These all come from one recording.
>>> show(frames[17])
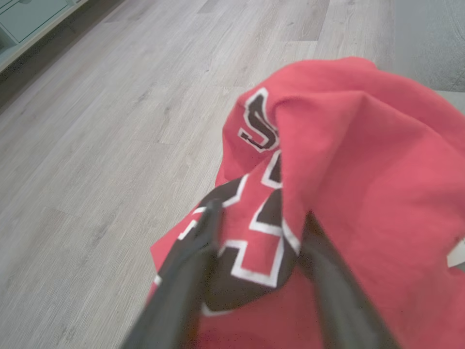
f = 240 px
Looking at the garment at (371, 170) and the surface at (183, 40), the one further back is the surface at (183, 40).
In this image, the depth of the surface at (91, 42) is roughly 1551 millimetres.
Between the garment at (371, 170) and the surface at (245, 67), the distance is 978 millimetres.
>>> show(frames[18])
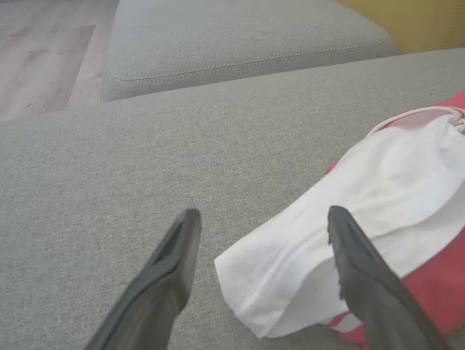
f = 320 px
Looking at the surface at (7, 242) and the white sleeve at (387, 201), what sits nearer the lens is the white sleeve at (387, 201).
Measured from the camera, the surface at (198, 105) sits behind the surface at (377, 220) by 210 millimetres.
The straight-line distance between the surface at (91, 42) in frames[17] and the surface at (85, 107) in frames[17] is 715 millimetres.
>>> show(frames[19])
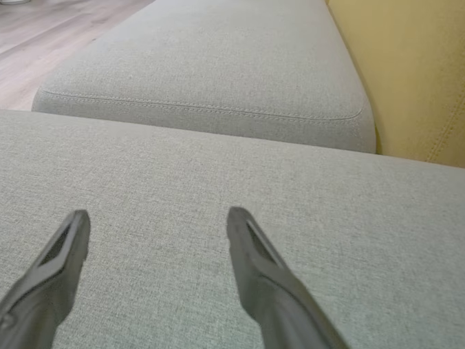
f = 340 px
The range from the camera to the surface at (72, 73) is 543 millimetres.
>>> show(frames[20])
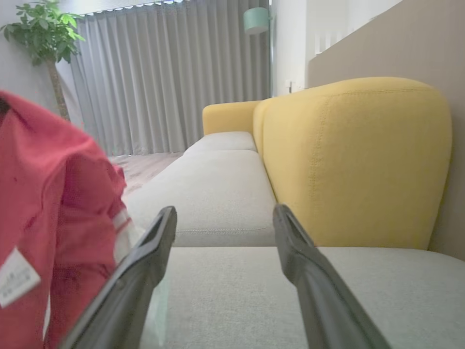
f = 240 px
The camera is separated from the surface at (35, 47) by 2752 millimetres.
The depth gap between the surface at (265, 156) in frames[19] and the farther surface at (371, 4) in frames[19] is 435 millimetres.
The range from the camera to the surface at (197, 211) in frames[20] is 683 millimetres.
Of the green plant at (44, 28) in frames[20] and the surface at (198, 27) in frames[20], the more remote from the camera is the surface at (198, 27) in frames[20].
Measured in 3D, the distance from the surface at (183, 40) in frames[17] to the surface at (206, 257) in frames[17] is 1375 millimetres.
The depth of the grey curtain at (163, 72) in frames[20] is 3638 millimetres.
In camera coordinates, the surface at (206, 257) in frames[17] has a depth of 79 millimetres.
